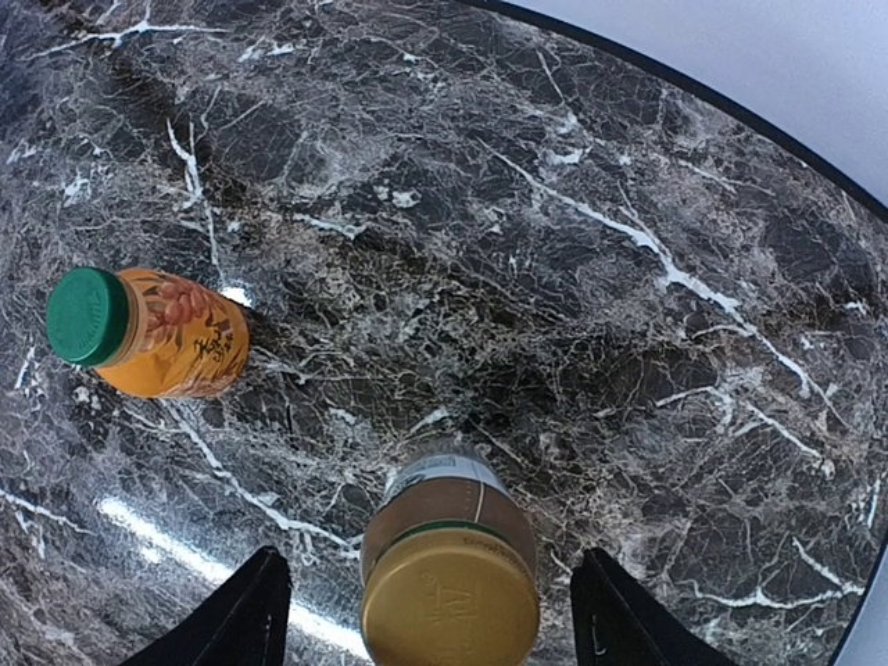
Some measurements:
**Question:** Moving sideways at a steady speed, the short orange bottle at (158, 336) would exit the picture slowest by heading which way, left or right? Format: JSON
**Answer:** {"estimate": "right"}

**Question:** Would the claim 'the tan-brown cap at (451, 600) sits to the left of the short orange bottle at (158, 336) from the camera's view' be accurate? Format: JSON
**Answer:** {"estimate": "no"}

